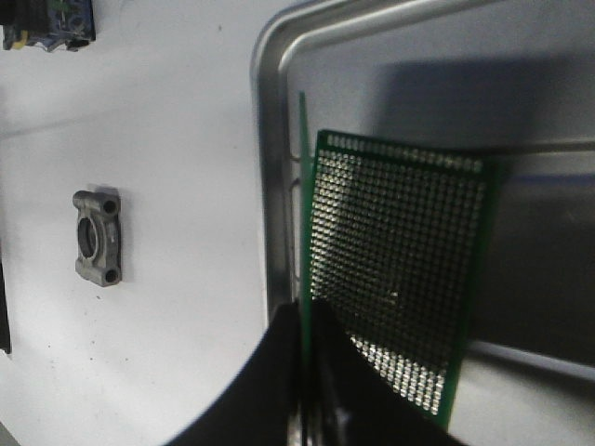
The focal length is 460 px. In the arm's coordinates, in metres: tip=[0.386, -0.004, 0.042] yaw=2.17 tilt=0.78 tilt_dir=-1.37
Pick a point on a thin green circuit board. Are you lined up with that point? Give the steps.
Thin green circuit board: pixel (309, 206)
Spot straight below the gripper: (383, 306)
Offset right in the image ≈ -0.016 m
Offset up in the image ≈ 0.032 m
Image right, in the arm's axes = (cos(yaw), sin(yaw)) = (cos(2.17), sin(2.17)) = (-0.564, 0.826)
Image up, in the arm's axes = (-sin(yaw), cos(yaw)) = (-0.826, -0.564)
Move = offset right × image right + offset up × image up = -0.016 × (-0.564, 0.826) + 0.032 × (-0.826, -0.564) = (-0.017, -0.031) m
Goal = tip + move = (0.386, -0.004) + (-0.017, -0.031) = (0.369, -0.035) m
Length of the move = √((-0.017)² + (-0.031)²) = 0.035 m
Lined up (within 0.02 m)? 0.035 ≥ 0.02, so no
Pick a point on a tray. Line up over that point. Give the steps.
Tray: pixel (270, 167)
Spot straight below the gripper: (383, 306)
Offset right in the image ≈ -0.045 m
Offset up in the image ≈ 0.044 m
Image right, in the arm's axes = (cos(yaw), sin(yaw)) = (cos(2.17), sin(2.17)) = (-0.564, 0.826)
Image up, in the arm's axes = (-sin(yaw), cos(yaw)) = (-0.826, -0.564)
Move = offset right × image right + offset up × image up = -0.045 × (-0.564, 0.826) + 0.044 × (-0.826, -0.564) = (-0.011, -0.062) m
Goal = tip + move = (0.386, -0.004) + (-0.011, -0.062) = (0.375, -0.066) m
Length of the move = √((-0.011)² + (-0.062)²) = 0.063 m
Lined up to begin with (within 0.02 m)? 0.063 ≥ 0.02, so no
